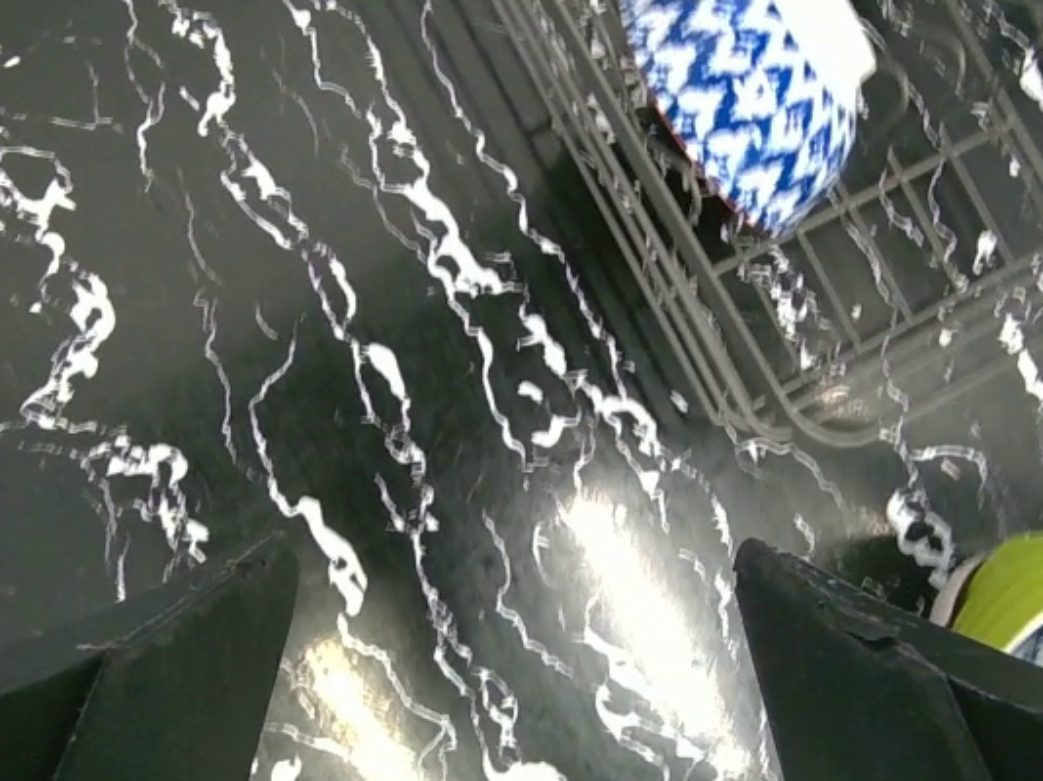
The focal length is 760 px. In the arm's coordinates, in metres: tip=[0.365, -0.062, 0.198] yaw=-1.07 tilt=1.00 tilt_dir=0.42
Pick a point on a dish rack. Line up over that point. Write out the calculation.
Dish rack: at (987, 174)
Spot straight below the gripper: (468, 556)
Gap right in the image ≈ 0.263 m
Gap up in the image ≈ 0.197 m
Image right, in the arm's axes = (cos(yaw), sin(yaw)) = (cos(-1.07), sin(-1.07)) = (0.480, -0.877)
Image up, in the arm's axes = (-sin(yaw), cos(yaw)) = (0.877, 0.480)
Move = gap right × image right + gap up × image up = 0.263 × (0.480, -0.877) + 0.197 × (0.877, 0.480) = (0.299, -0.136) m
New position = tip + move = (0.365, -0.062) + (0.299, -0.136) = (0.664, -0.198) m
Distance to move = √(0.299² + (-0.136)²) = 0.328 m
Already lined up (within 0.02 m)? 0.328 ≥ 0.02, so no
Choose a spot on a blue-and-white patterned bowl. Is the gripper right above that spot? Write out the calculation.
Blue-and-white patterned bowl: at (752, 112)
Spot straight below the gripper: (468, 556)
Gap right in the image ≈ 0.088 m
Gap up in the image ≈ 0.150 m
Image right, in the arm's axes = (cos(yaw), sin(yaw)) = (cos(-1.07), sin(-1.07)) = (0.480, -0.877)
Image up, in the arm's axes = (-sin(yaw), cos(yaw)) = (0.877, 0.480)
Move = gap right × image right + gap up × image up = 0.088 × (0.480, -0.877) + 0.150 × (0.877, 0.480) = (0.174, -0.005) m
New position = tip + move = (0.365, -0.062) + (0.174, -0.005) = (0.539, -0.067) m
Distance to move = √(0.174² + (-0.005)²) = 0.174 m
Lined up (within 0.02 m)? 0.174 ≥ 0.02, so no
